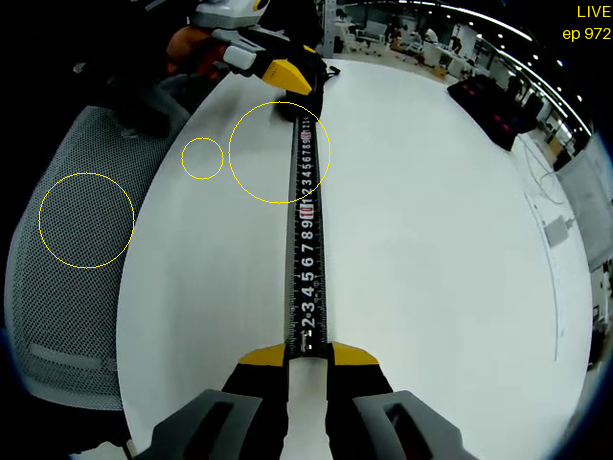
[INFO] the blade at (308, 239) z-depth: 13.9 cm
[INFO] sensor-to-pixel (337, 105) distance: 23.3 cm
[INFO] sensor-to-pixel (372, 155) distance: 19.2 cm
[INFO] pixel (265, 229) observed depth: 16.1 cm
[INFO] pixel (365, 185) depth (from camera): 17.6 cm
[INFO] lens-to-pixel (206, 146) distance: 21.2 cm
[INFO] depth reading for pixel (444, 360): 11.5 cm
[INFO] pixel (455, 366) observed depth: 11.2 cm
